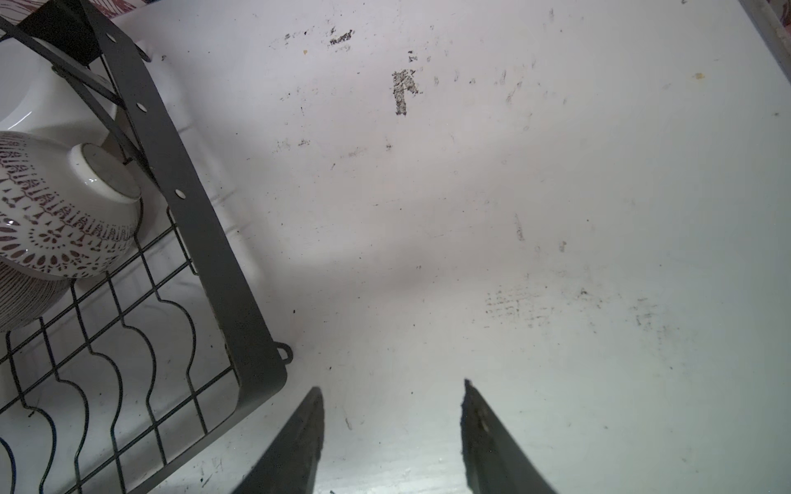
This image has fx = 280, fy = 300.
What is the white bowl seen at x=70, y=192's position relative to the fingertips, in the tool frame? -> left by 0.223 metres, up by 0.030 metres, forward by 0.128 metres
